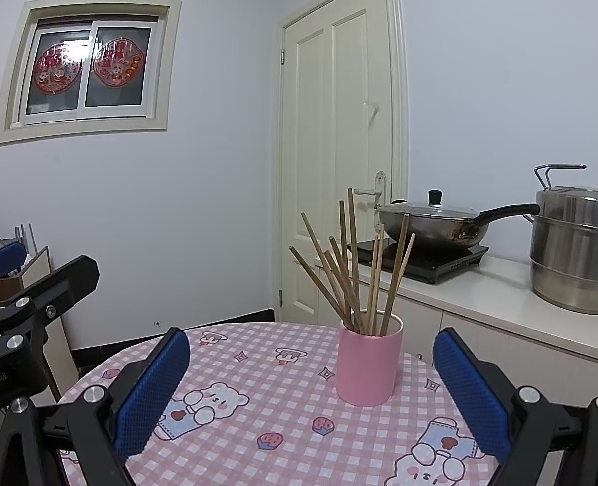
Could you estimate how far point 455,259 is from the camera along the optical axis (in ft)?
2.189

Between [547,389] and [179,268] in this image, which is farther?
[179,268]

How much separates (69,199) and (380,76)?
5.328 feet

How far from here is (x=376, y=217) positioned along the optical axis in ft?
4.193

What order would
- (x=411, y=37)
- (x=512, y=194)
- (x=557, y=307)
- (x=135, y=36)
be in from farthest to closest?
(x=135, y=36), (x=411, y=37), (x=512, y=194), (x=557, y=307)

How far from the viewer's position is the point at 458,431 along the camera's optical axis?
280mm

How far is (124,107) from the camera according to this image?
55.66 inches

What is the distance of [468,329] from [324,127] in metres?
1.251

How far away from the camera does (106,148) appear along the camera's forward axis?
134.9 cm

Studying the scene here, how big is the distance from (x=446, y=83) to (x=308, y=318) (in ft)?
4.663

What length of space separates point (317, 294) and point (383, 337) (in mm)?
1362

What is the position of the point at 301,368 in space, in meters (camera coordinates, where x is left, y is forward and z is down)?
(-0.003, 0.447, 0.193)

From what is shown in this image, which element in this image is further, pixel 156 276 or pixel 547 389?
pixel 156 276

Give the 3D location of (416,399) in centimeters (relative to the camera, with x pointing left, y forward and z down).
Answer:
(-15.6, 35.6, 21.1)

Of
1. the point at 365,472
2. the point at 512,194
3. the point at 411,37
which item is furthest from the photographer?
the point at 411,37

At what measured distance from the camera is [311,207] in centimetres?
164.6

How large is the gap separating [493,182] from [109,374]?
3.637 ft

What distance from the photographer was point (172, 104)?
4.918 ft

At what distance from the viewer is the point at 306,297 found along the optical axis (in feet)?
5.827

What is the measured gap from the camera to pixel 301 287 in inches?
71.12

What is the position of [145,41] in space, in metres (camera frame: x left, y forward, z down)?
(0.927, 1.376, -1.198)

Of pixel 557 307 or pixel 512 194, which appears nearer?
pixel 557 307

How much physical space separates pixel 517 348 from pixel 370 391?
0.290 m
